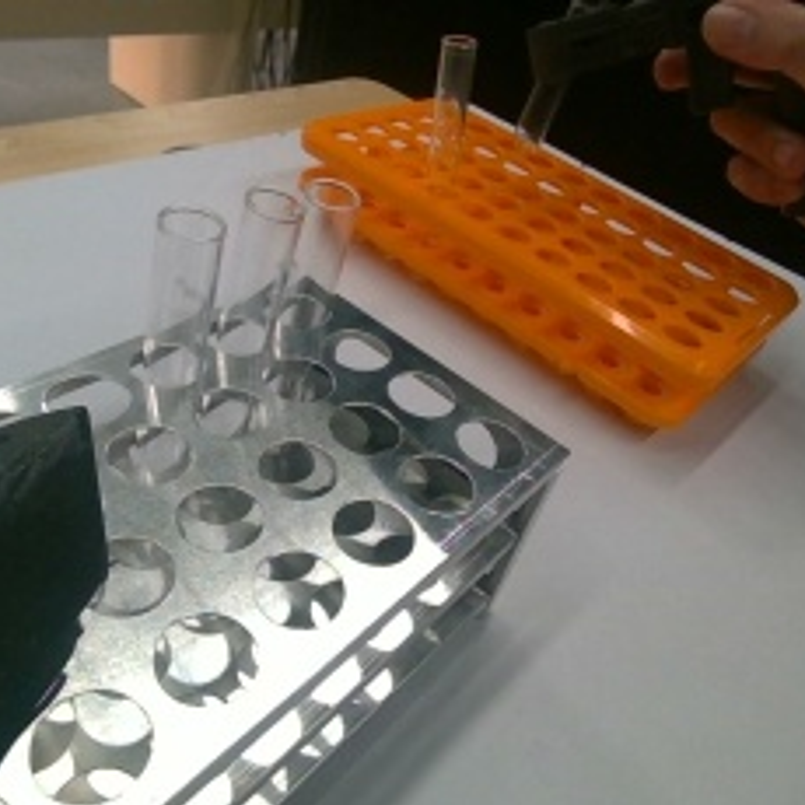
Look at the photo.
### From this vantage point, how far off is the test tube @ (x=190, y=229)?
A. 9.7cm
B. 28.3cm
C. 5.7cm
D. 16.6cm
D. 16.6cm

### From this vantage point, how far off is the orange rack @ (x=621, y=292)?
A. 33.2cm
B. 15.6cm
A. 33.2cm

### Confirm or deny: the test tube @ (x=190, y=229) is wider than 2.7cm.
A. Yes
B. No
B. No

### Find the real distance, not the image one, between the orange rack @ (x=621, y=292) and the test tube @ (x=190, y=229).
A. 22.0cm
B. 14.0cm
A. 22.0cm

